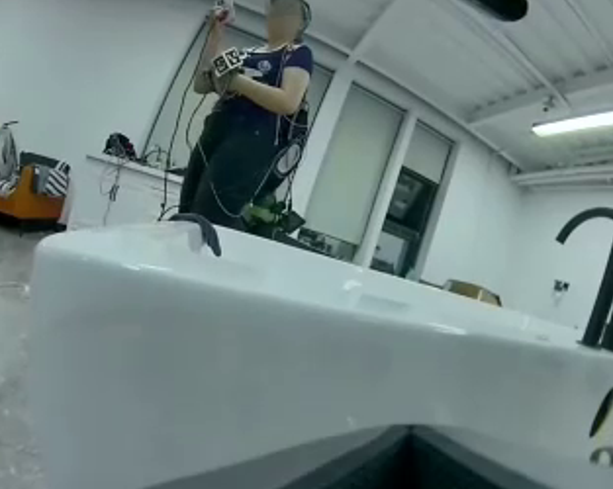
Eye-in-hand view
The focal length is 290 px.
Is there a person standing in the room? Yes, a person is standing in the room.
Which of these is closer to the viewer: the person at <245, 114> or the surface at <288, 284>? surface at <288, 284>
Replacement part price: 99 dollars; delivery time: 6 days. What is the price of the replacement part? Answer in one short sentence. The replacement part costs 99 dollars.
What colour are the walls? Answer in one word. White
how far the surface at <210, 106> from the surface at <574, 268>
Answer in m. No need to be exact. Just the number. 4.4
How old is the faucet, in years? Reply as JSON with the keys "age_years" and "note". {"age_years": null, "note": "The photo can't show how old the faucet is."}
